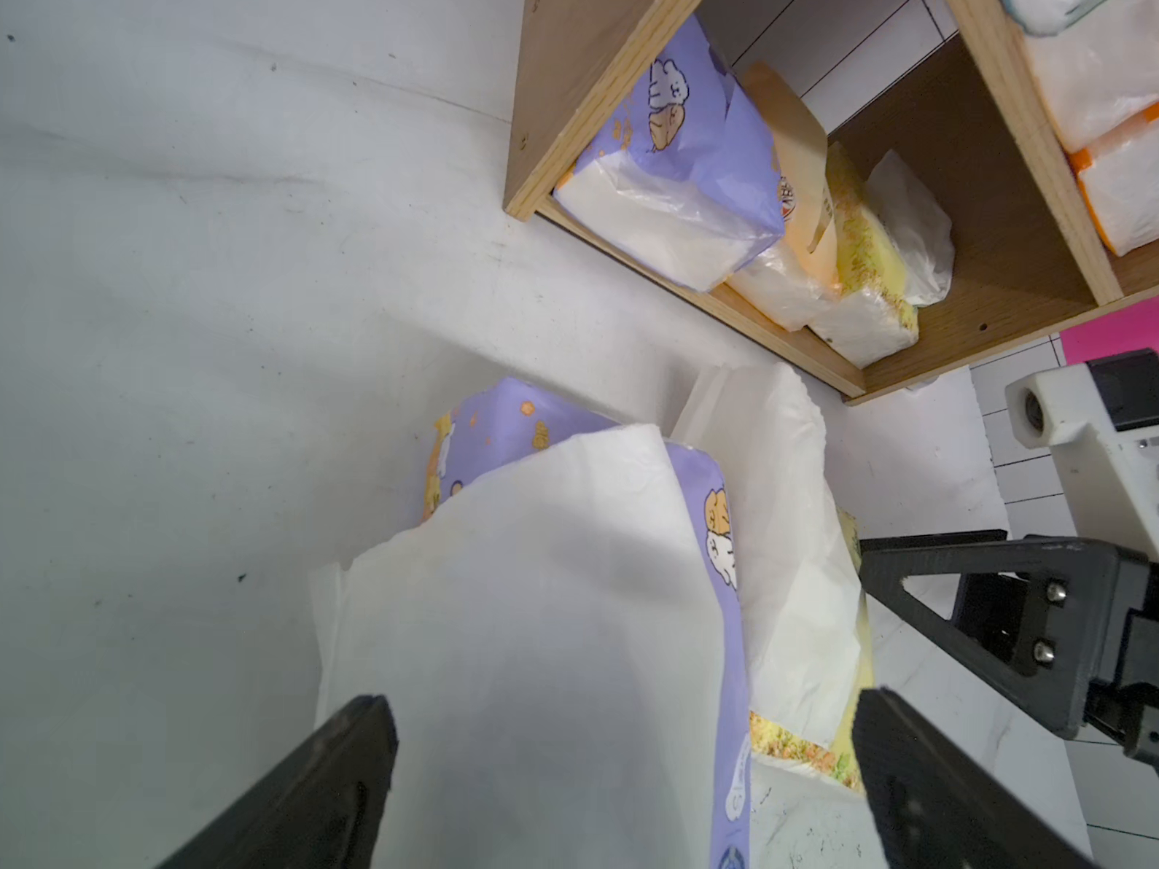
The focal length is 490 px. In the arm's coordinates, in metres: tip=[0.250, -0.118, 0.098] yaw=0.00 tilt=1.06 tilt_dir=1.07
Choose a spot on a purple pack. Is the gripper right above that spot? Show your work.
Purple pack: pixel (510, 421)
Where the gripper would land: (432, 689)
Offset right in the image ≈ -0.012 m (measured parallel to the ground, though from here the point appears right of the landing spot)
Offset up in the image ≈ 0.063 m
Image right, in the arm's axes = (cos(yaw), sin(yaw)) = (cos(0.00), sin(0.00)) = (1.000, 0.000)
Image up, in the arm's axes = (-sin(yaw), cos(yaw)) = (0.000, 1.000)
Move = offset right · image right + offset up · image up = -0.012 · (1.000, 0.000) + 0.063 · (0.000, 1.000) = (-0.012, 0.063) m
Goal = tip + move = (0.250, -0.118) + (-0.012, 0.063) = (0.238, -0.055) m
Length of the move = √((-0.012)² + 0.063²) = 0.064 m
Lined up (within 0.02 m)? 0.064 ≥ 0.02, so no
